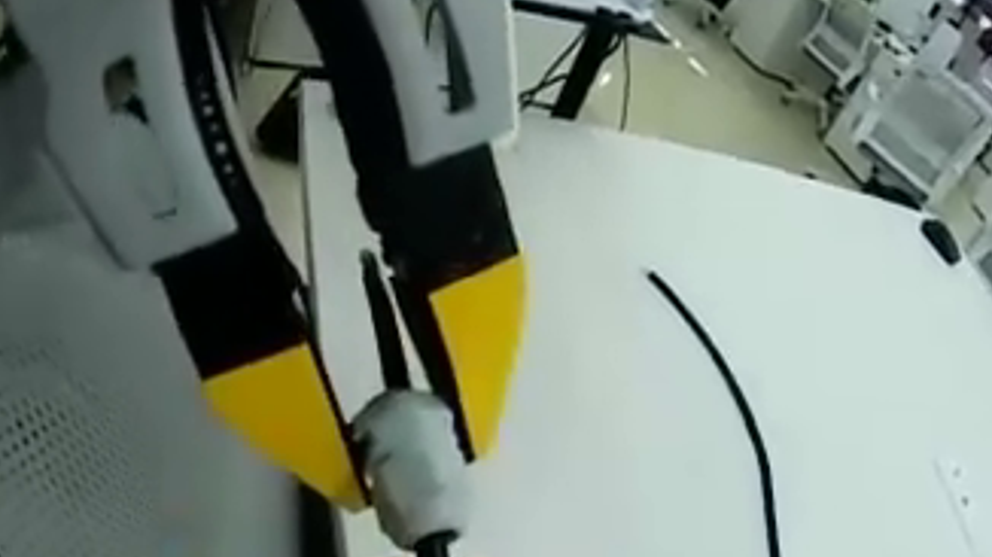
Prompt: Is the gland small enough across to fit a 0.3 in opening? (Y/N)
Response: N

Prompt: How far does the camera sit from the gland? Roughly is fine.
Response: about 5 in

